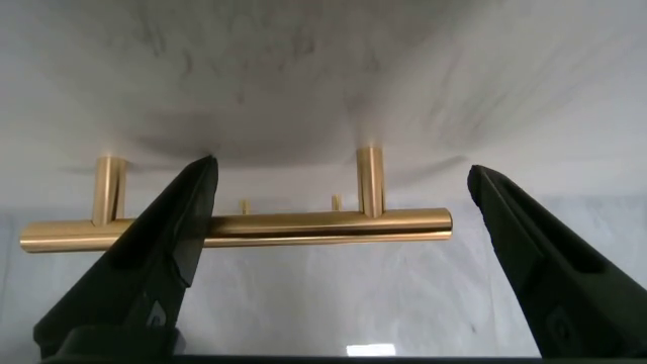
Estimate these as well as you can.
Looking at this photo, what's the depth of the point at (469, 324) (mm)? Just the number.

505

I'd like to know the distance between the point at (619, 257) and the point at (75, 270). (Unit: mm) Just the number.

839

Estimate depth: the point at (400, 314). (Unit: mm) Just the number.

503

